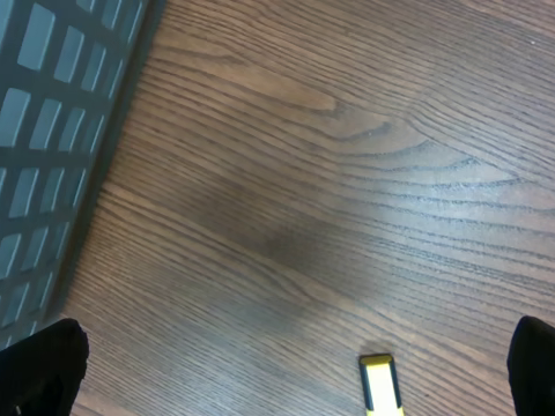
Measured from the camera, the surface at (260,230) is 27.6 centimeters away.
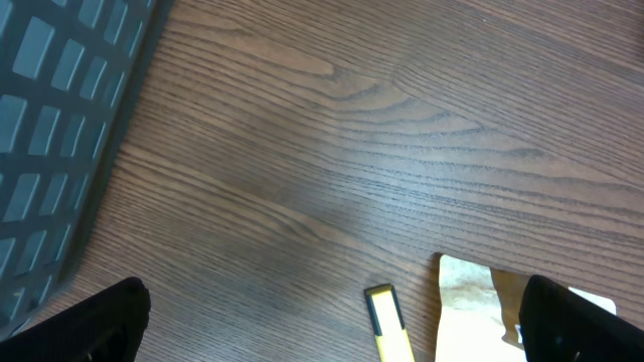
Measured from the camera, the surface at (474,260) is 27.2 centimeters away.
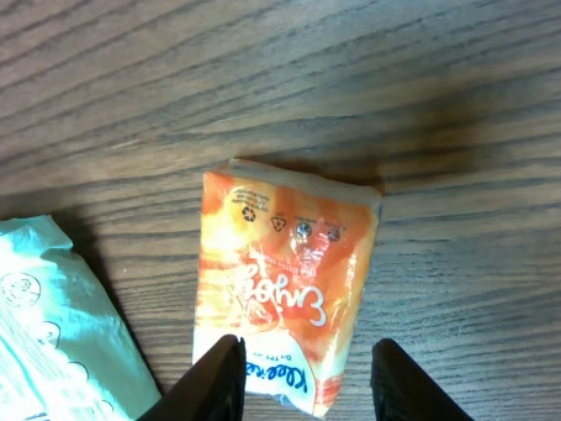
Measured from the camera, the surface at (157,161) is 14.6 centimeters away.
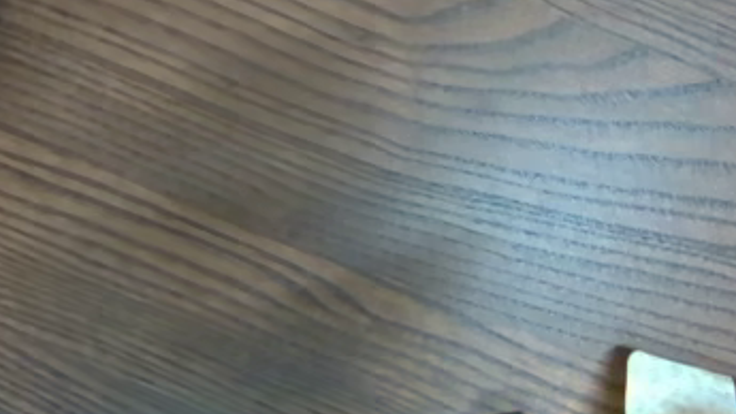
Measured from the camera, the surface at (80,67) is 26.8 centimeters away.
